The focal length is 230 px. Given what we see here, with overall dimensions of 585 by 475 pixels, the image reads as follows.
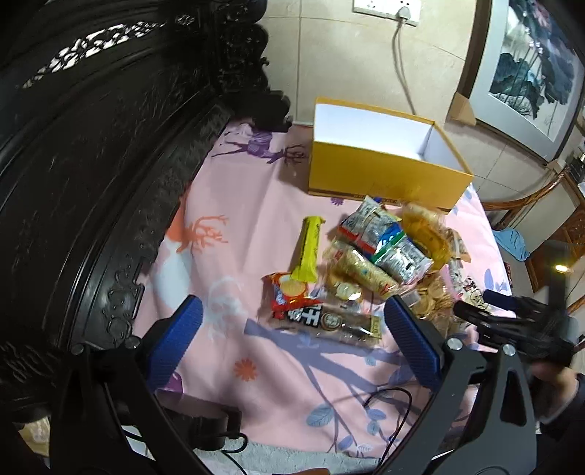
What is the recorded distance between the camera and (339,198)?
43.0cm

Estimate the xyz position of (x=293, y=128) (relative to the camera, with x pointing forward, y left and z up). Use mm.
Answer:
(596, -5, 296)

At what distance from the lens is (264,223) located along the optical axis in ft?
1.279

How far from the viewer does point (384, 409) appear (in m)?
0.212

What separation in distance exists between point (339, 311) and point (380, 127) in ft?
1.537

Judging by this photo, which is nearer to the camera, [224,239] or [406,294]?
[406,294]

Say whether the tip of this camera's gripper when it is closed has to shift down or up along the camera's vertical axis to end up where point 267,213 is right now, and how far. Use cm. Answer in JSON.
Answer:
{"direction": "up", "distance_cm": 6.9}

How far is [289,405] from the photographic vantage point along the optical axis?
0.218 metres

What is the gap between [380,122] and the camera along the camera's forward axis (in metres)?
0.492

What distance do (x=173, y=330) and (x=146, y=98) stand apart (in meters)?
0.356

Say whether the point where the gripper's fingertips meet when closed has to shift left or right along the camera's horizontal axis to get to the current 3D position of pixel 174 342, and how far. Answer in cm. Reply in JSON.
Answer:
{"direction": "left", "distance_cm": 5.0}

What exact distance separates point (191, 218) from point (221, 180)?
12.5 cm

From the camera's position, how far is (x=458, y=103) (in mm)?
442

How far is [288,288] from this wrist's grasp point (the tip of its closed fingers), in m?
0.154

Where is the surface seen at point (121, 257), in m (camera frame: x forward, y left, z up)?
(0.236, 0.227, -0.034)

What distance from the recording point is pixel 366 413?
212mm

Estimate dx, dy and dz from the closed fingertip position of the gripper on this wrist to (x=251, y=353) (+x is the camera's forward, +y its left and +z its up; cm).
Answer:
(12.5, 5.2, -12.1)

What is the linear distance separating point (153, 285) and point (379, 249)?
35.8 cm

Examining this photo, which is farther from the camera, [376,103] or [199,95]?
[376,103]

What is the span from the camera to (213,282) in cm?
30.7

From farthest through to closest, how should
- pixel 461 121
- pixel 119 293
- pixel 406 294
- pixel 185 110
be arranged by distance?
1. pixel 461 121
2. pixel 185 110
3. pixel 406 294
4. pixel 119 293

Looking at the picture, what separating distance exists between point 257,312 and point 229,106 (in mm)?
517

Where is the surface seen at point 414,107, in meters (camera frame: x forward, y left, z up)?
(0.526, -0.366, 0.376)

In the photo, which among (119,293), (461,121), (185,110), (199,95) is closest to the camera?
(119,293)

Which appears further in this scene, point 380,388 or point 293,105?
point 293,105

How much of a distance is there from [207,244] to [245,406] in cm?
24.8

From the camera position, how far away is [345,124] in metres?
0.517
